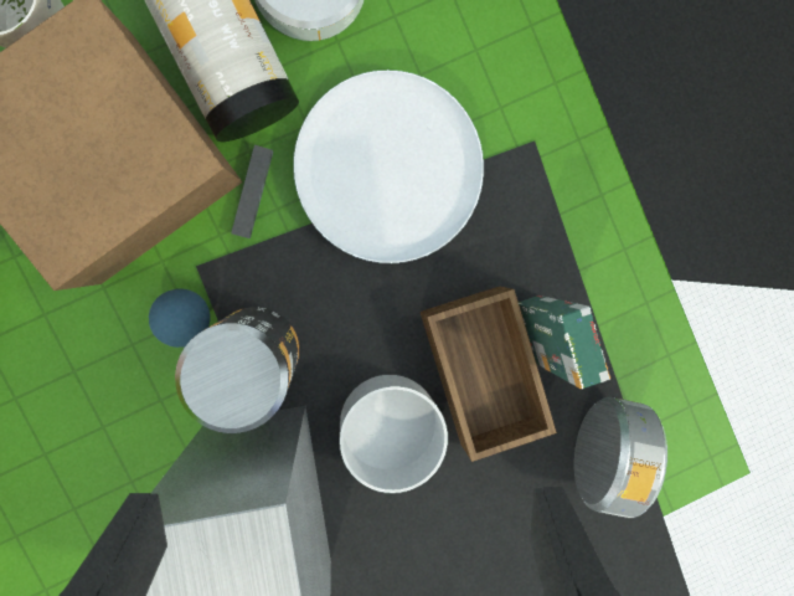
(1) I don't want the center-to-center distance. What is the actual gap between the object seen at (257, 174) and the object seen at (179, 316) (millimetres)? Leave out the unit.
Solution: 51
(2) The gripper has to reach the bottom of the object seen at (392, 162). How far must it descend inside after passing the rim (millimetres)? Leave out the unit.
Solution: 13
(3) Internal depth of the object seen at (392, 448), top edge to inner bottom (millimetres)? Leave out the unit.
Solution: 44
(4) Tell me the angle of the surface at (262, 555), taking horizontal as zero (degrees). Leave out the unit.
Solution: 0
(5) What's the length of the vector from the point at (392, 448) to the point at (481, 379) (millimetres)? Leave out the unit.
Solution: 90
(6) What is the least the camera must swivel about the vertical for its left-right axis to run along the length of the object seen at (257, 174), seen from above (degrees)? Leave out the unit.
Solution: 74
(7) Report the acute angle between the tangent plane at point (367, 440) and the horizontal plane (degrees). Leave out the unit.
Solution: 0
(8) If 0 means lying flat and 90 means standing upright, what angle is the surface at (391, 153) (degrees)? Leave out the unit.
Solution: 0
